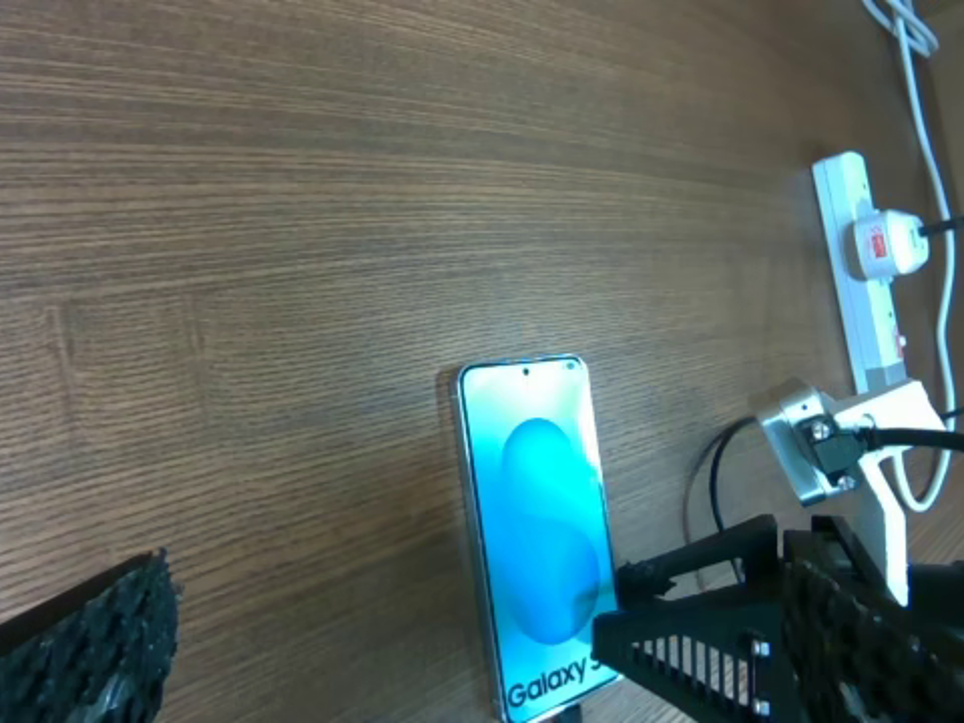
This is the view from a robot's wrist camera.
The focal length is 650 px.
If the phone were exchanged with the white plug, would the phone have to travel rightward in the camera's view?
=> yes
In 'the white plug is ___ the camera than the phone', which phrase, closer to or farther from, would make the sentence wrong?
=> closer to
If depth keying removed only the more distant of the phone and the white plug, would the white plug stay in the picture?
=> no
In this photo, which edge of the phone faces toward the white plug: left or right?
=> right
